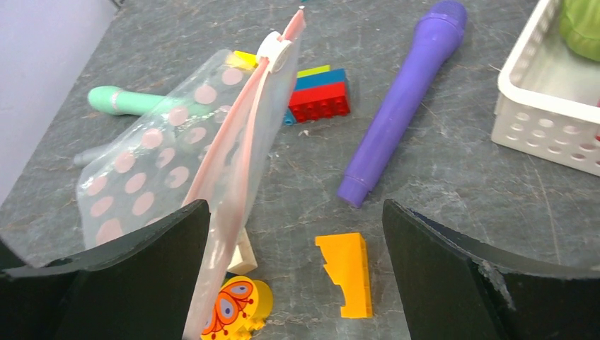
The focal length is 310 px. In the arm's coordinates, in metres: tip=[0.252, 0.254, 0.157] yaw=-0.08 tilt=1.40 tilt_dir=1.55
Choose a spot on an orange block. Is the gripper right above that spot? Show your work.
Orange block: at (347, 272)
Where the gripper would land: (347, 256)
Gap right in the image ~ -0.001 m
Gap up in the image ~ -0.012 m
Image right, in the arm's axes = (cos(yaw), sin(yaw)) = (cos(-0.08), sin(-0.08)) = (0.997, -0.080)
Image up, in the arm's axes = (-sin(yaw), cos(yaw)) = (0.080, 0.997)
Move = gap right * image right + gap up * image up = -0.001 * (0.997, -0.080) + (-0.012) * (0.080, 0.997) = (-0.002, -0.012) m
New position = tip + move = (0.252, 0.254) + (-0.002, -0.012) = (0.250, 0.242) m
Length of the move = sqrt((-0.002)**2 + (-0.012)**2) = 0.012 m
Lined up (within 0.02 m)? 0.012 < 0.02, so yes
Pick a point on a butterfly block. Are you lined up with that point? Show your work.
Butterfly block: at (237, 307)
Where the gripper would land: (347, 256)
Gap right in the image ~ -0.097 m
Gap up in the image ~ -0.035 m
Image right, in the arm's axes = (cos(yaw), sin(yaw)) = (cos(-0.08), sin(-0.08)) = (0.997, -0.080)
Image up, in the arm's axes = (-sin(yaw), cos(yaw)) = (0.080, 0.997)
Move = gap right * image right + gap up * image up = -0.097 * (0.997, -0.080) + (-0.035) * (0.080, 0.997) = (-0.100, -0.027) m
New position = tip + move = (0.252, 0.254) + (-0.100, -0.027) = (0.152, 0.227) m
Length of the move = sqrt((-0.100)**2 + (-0.027)**2) = 0.104 m
Lined up (within 0.02 m)? 0.104 >= 0.02, so no
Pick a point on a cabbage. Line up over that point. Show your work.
Cabbage: at (583, 25)
Where the gripper would land: (347, 256)
Gap right in the image ~ 0.208 m
Gap up in the image ~ 0.160 m
Image right, in the arm's axes = (cos(yaw), sin(yaw)) = (cos(-0.08), sin(-0.08)) = (0.997, -0.080)
Image up, in the arm's axes = (-sin(yaw), cos(yaw)) = (0.080, 0.997)
Move = gap right * image right + gap up * image up = 0.208 * (0.997, -0.080) + 0.160 * (0.080, 0.997) = (0.220, 0.143) m
New position = tip + move = (0.252, 0.254) + (0.220, 0.143) = (0.472, 0.397) m
Length of the move = sqrt(0.220**2 + 0.143**2) = 0.262 m
Lined up to begin with (within 0.02 m)? 0.262 >= 0.02, so no
